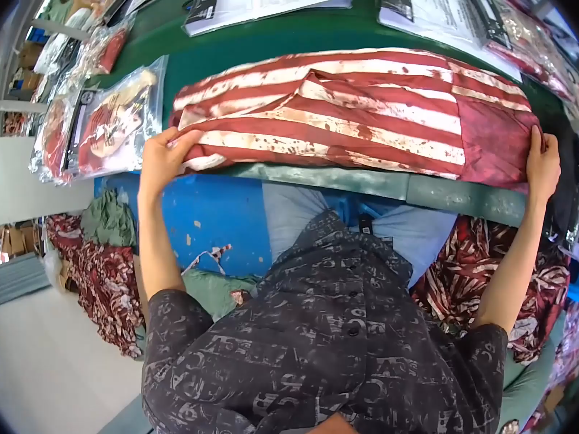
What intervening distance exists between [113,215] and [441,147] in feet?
6.985

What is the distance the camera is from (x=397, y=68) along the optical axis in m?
0.267

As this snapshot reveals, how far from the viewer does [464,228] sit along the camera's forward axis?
2.699ft

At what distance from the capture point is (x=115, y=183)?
5.016ft

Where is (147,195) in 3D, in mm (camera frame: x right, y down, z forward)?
(-227, -36, 306)

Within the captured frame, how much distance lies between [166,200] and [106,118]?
42.15 inches

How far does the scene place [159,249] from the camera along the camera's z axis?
13.24 inches

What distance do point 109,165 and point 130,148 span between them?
119mm

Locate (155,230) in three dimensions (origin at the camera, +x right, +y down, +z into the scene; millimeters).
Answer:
(-226, 23, 330)

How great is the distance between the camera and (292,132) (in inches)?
11.67

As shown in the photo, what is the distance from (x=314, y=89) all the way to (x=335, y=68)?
8.5cm

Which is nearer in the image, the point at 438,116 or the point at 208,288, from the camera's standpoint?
the point at 438,116

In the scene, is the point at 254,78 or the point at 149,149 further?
the point at 254,78

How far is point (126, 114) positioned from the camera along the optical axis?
1.355 feet

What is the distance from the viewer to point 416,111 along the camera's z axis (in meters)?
0.250

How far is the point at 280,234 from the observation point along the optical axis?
1.845 feet

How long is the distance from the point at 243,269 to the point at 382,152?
1.144 m

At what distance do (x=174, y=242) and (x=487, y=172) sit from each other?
166.7cm

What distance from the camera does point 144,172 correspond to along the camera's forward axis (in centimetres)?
29.9

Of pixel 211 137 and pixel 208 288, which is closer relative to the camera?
pixel 211 137

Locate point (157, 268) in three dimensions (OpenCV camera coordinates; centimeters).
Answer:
(-22.7, 8.7, 32.9)
